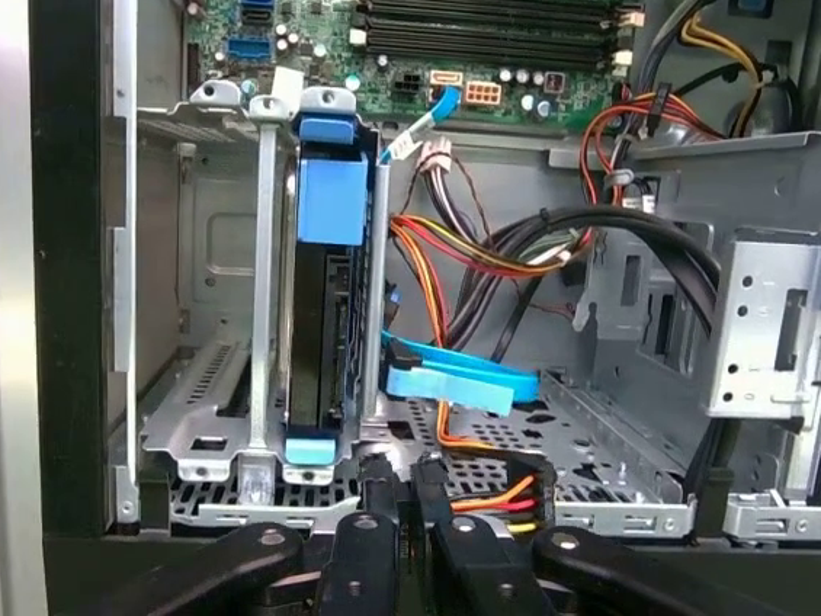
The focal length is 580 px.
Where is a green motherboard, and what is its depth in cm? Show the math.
Location: (390, 9)
Endpoints: (189, 3), (629, 31)
Size in the image = √((629 - 189)² + (31 - 3)²) = 441 px
Actual size ≈ 23.7 cm
Distance = focal length · actual size / size in the image = 580 · 23.7 / 441 = 31.2 cm
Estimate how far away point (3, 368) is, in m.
0.350
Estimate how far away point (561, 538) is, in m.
0.107
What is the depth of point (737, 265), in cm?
19.0
